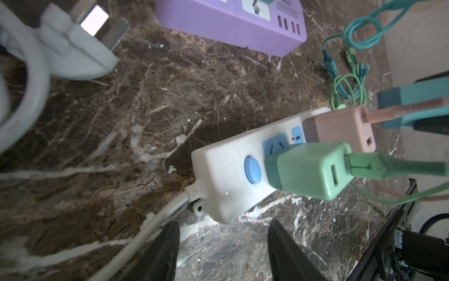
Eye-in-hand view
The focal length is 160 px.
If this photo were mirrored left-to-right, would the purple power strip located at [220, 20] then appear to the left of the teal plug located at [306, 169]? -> no
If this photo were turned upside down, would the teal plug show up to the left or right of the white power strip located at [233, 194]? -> left
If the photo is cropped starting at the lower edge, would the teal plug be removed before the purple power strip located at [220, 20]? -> yes
